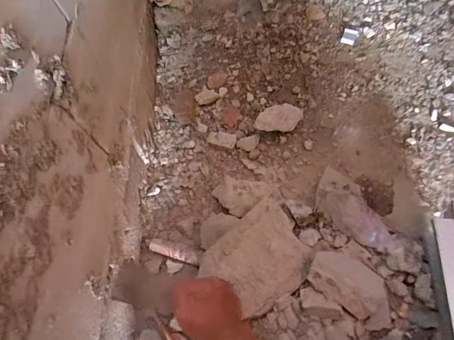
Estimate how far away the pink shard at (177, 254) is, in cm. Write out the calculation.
Edges: (149, 241), (199, 259)
Real span ≈ 9.9 cm
Span in pixels = √((199 − 149)² + (259 − 241)²) = 53 px
Focal length ≈ 340 px
Depth = focal length × real span ÷ span in pixels = 340 × 9.9 ÷ 53 = 63.5 cm
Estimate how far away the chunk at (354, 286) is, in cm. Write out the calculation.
Edges: (311, 263), (391, 325)
Real span ≈ 16.9 cm
Span in pixels = √((391 − 311)² + (325 − 263)²) = 101 px
Depth = focal length × real span ÷ span in pixels = 340 × 16.9 ÷ 101 = 56.9 cm
